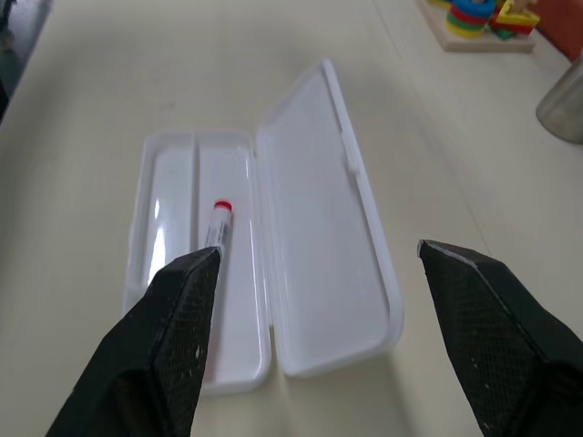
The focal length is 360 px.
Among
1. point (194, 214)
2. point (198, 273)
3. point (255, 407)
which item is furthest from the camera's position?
point (194, 214)

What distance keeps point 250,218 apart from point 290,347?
0.099 m

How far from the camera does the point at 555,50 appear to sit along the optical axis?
1.603 ft

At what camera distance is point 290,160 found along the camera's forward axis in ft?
0.841

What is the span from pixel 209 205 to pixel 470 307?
21.9 cm

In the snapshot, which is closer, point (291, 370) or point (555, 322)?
point (555, 322)

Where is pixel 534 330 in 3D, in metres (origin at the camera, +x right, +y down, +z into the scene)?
(0.042, 0.019, 0.061)

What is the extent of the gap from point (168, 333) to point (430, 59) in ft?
1.539

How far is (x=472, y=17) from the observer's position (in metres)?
0.436

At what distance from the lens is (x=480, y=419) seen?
0.073m

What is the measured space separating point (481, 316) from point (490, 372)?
0.011 metres

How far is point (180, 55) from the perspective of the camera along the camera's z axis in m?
0.376

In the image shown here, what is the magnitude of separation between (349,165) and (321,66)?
0.292ft

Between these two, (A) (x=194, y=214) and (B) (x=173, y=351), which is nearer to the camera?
(B) (x=173, y=351)

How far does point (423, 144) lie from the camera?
34.8cm

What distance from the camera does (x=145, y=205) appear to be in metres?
0.262

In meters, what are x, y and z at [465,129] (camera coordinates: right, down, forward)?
(0.184, -0.093, 0.369)

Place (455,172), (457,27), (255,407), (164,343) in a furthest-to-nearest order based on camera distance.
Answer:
(457,27), (455,172), (255,407), (164,343)

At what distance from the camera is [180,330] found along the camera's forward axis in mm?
69

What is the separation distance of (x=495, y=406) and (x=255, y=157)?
26.0 centimetres

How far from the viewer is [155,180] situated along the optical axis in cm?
27.6

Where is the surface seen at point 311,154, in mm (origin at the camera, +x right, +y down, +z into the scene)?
(16, -42, 232)

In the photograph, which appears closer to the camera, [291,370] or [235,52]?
[291,370]
